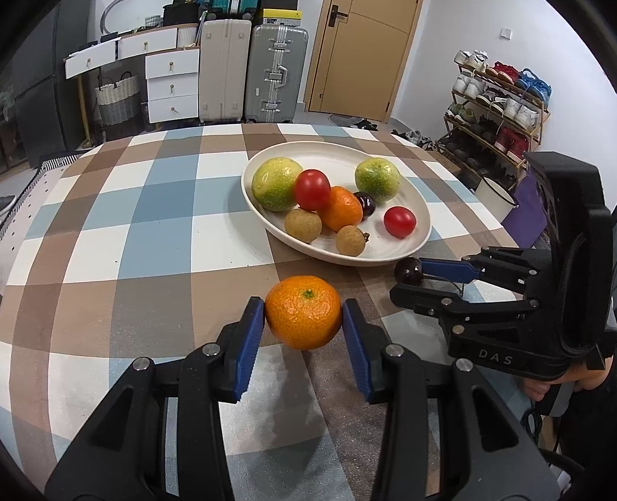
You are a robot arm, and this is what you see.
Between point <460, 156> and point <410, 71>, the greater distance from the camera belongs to point <410, 71>.
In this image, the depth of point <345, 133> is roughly 0.503 m.
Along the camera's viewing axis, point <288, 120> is 1.826 m out.
